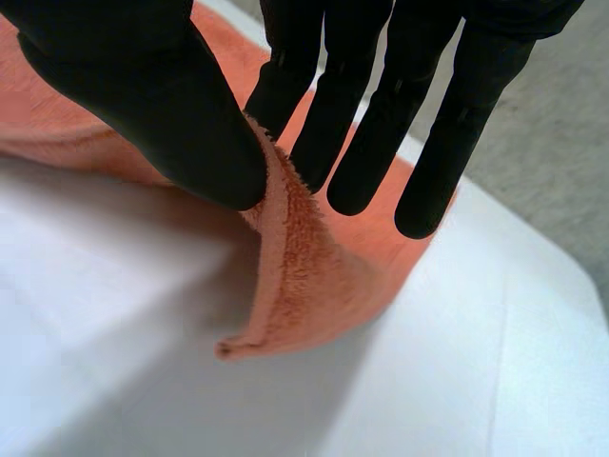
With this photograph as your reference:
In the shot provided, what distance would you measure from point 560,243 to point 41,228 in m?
0.58

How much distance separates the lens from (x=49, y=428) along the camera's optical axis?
0.11m

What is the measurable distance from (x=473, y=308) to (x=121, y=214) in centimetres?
23.8

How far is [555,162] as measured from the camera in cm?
47.2

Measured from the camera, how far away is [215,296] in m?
0.17

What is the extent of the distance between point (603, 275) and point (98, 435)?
603 millimetres

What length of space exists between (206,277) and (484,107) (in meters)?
0.13

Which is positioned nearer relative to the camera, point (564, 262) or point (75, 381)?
point (75, 381)

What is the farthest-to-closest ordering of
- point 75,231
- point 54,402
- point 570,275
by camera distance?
point 570,275 > point 75,231 > point 54,402

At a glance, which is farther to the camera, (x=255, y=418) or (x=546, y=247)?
(x=546, y=247)

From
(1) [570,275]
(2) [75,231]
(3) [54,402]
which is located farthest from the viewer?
(1) [570,275]

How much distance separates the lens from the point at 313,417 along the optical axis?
15.4cm

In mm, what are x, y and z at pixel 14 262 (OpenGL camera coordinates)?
(-107, -14, -138)

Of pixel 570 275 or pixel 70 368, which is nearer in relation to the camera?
pixel 70 368

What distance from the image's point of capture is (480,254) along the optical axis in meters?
0.35

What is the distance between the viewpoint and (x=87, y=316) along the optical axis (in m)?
0.14

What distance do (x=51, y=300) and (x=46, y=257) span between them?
0.063ft

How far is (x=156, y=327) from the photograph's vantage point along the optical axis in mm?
148

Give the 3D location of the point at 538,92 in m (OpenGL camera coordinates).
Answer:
(0.284, 0.159, -0.445)

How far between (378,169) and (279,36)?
56 mm

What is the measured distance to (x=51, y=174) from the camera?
17.2cm

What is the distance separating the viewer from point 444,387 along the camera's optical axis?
0.20 m

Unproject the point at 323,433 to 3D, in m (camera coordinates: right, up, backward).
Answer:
(0.009, -0.085, -0.152)
